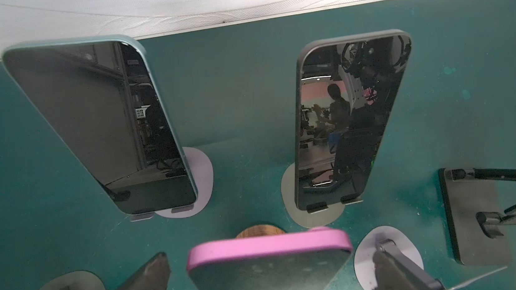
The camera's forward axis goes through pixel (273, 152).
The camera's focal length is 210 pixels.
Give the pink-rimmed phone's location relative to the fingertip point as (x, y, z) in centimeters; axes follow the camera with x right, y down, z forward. (-0.4, 0.8, 0.7)
